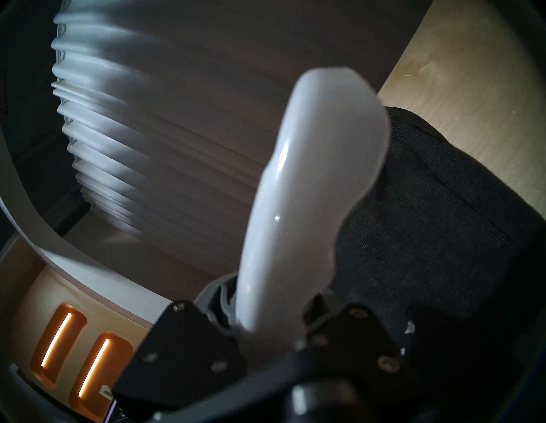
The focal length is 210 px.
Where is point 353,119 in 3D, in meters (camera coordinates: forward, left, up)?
(0.061, -0.026, 0.028)

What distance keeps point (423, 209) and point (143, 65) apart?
4.875 ft

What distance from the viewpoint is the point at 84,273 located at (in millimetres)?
1402

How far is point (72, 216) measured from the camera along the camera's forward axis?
240.6 cm

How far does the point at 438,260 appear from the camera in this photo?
108 millimetres

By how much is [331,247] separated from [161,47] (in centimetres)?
138.0

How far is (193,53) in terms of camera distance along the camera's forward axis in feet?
3.091

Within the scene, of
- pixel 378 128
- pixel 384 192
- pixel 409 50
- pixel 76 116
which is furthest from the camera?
pixel 76 116

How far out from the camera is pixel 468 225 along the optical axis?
0.095 meters

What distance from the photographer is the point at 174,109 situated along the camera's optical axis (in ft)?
3.821

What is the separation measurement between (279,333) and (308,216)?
45mm

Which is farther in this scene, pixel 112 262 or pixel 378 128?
pixel 112 262

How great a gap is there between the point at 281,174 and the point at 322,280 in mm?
40

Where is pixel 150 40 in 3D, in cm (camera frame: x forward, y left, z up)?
(93.2, 64.6, 91.8)

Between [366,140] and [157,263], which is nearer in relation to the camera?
[366,140]

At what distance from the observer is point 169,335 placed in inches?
2.46

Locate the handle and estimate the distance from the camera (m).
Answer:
[310,192], 0.065 m

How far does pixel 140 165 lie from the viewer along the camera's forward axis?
1.536 metres
